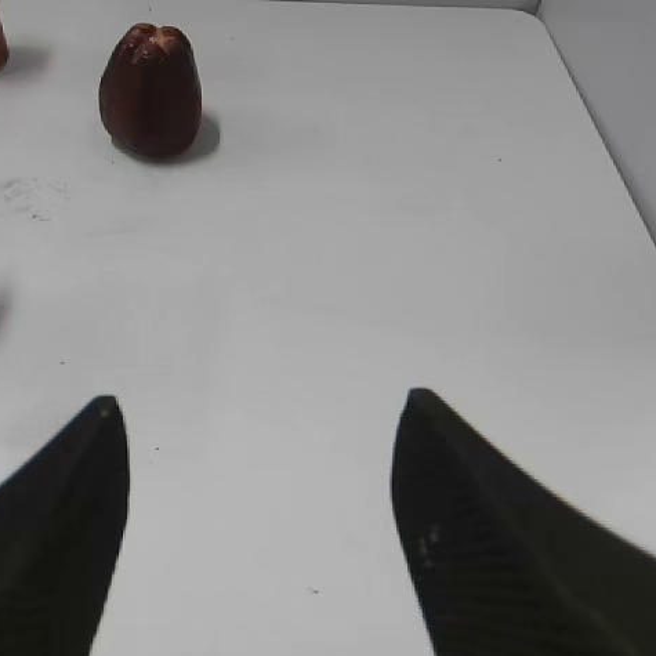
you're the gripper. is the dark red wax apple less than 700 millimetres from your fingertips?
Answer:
Yep
